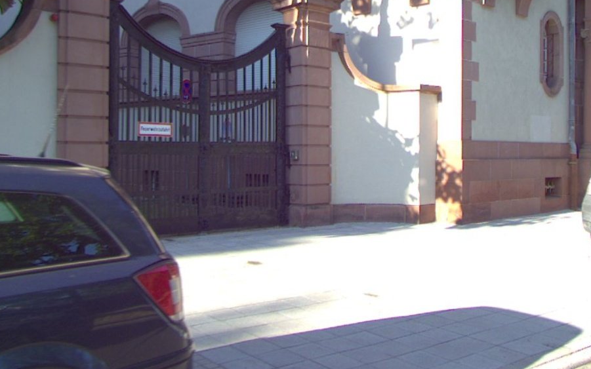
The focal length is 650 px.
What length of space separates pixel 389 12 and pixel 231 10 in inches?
179

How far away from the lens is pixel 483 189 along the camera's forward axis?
12414 millimetres

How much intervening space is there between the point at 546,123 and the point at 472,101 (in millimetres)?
2929

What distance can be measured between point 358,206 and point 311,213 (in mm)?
1150

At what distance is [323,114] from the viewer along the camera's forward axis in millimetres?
11663

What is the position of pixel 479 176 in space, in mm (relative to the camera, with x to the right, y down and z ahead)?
(3481, -144, 12339)

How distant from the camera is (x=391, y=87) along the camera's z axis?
12022 millimetres

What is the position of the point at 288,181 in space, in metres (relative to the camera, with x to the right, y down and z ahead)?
(-0.12, -0.06, 11.72)

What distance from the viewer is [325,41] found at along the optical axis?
11609 mm

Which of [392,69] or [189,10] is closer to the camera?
[392,69]

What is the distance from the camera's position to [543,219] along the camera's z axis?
42.7ft

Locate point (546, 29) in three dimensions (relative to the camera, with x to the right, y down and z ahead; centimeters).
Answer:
(570, -340, 1465)

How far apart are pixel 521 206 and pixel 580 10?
17.8 feet

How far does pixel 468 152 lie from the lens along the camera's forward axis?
1211 centimetres

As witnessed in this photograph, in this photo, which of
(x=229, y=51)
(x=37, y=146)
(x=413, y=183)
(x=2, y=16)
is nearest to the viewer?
(x=37, y=146)

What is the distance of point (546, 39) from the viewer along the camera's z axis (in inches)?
583

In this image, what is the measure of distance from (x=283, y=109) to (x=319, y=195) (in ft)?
5.27

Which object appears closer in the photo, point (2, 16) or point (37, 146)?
point (37, 146)

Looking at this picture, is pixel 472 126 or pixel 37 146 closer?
pixel 37 146

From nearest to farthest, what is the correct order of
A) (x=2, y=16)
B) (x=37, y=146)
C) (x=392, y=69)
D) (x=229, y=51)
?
(x=37, y=146) → (x=2, y=16) → (x=392, y=69) → (x=229, y=51)

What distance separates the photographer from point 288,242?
1014cm

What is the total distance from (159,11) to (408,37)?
7716mm

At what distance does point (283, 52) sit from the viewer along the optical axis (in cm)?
1135
